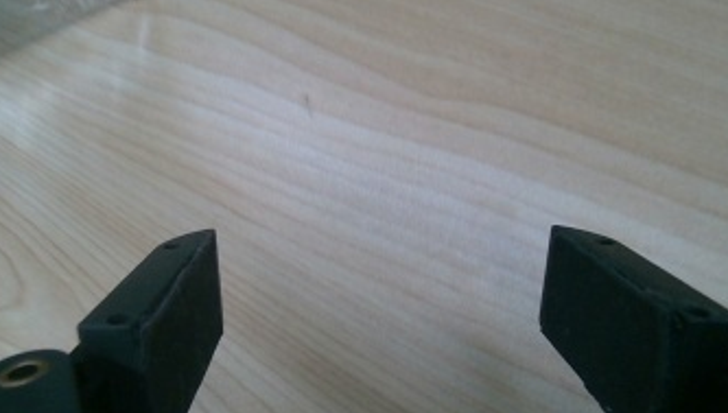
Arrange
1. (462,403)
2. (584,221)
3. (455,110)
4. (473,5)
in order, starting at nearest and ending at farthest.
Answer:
(462,403), (584,221), (455,110), (473,5)

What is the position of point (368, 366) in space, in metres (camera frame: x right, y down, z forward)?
(0.001, 0.041, 0.122)

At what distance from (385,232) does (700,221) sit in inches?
3.44

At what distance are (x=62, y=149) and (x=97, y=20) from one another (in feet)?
0.21

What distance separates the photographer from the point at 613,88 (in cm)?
15.9

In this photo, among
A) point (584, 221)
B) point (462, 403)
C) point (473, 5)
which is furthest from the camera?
point (473, 5)

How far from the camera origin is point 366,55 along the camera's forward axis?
0.17 m

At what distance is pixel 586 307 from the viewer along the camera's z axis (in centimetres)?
8.3

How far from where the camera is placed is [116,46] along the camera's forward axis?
182mm

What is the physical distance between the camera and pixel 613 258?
8.1 centimetres

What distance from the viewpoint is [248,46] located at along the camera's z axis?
17.8 cm

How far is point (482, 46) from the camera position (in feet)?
0.56

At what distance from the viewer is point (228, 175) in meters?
0.15

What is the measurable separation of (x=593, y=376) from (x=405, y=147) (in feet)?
0.29

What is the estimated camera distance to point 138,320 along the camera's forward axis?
6.2 cm

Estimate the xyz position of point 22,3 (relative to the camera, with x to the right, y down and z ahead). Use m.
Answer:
(-0.145, -0.087, 0.198)

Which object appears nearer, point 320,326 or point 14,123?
point 320,326

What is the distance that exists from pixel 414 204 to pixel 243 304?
5.8cm

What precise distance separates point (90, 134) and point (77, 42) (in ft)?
0.16

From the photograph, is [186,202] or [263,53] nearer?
[186,202]

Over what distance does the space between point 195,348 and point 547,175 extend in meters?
0.11

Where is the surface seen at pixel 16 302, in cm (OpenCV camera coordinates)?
(-10.3, 2.9, 13.5)

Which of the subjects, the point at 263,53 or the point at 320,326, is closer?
the point at 320,326
